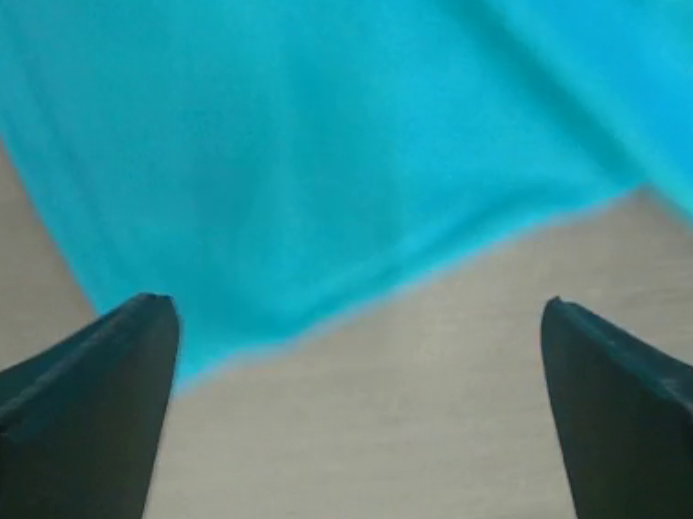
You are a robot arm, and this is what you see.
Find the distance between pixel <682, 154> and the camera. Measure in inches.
9.7 inches

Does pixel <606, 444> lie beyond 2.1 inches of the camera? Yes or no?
Yes

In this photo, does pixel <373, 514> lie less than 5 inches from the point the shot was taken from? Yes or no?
No

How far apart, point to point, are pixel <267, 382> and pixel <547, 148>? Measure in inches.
4.8 inches

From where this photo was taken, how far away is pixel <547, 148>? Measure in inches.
9.5 inches

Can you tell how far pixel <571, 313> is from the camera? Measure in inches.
5.1 inches

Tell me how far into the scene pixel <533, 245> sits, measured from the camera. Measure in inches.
10.0 inches

